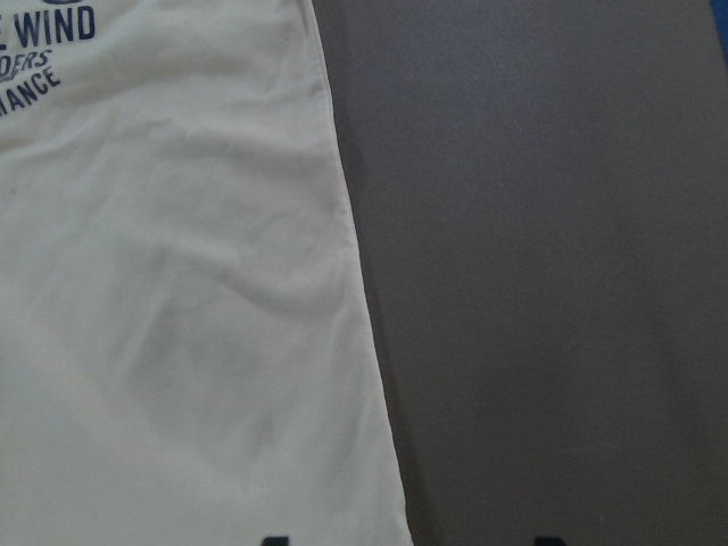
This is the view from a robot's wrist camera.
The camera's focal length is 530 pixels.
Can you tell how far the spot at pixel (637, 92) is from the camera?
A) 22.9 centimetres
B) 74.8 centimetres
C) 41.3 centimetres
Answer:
A
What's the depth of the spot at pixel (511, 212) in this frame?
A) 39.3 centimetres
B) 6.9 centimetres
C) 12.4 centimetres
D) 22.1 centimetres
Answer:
D
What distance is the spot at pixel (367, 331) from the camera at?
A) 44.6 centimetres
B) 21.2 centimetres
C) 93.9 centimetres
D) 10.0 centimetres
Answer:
B
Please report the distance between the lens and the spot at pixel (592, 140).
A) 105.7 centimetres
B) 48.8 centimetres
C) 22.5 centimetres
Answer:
C
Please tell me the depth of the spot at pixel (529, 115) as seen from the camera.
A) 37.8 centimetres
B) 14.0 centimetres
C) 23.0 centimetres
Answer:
C
